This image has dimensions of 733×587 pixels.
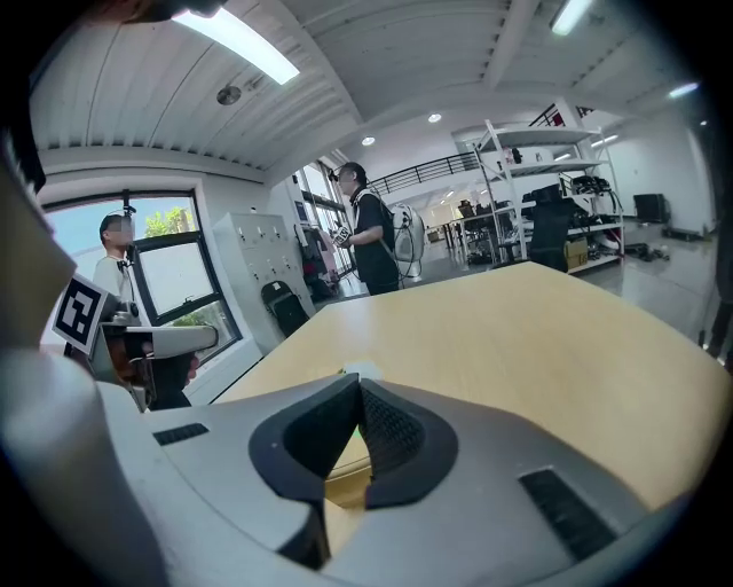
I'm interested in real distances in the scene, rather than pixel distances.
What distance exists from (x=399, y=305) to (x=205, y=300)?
7.693 feet

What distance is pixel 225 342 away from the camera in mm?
1921

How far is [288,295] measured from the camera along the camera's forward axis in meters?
1.97

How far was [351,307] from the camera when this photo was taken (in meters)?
0.75

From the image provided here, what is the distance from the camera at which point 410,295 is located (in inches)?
26.85

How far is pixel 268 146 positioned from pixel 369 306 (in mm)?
2735

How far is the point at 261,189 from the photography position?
2409 mm

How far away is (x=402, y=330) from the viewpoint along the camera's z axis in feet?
1.48

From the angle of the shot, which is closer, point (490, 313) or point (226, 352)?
point (490, 313)

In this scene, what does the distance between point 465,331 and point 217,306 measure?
2677mm

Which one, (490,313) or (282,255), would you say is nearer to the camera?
(490,313)

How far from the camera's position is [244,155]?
1.76 metres

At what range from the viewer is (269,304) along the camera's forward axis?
173.6cm

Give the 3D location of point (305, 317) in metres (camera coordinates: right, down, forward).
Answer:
(-0.754, 0.312, 2.105)

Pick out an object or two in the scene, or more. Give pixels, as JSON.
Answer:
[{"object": "tissue", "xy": [359, 369]}, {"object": "box", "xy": [344, 483]}]

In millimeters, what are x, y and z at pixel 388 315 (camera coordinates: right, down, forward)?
(78, 78, 567)

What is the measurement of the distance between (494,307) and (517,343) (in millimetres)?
157

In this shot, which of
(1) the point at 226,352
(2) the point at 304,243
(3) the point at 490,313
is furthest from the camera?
(2) the point at 304,243
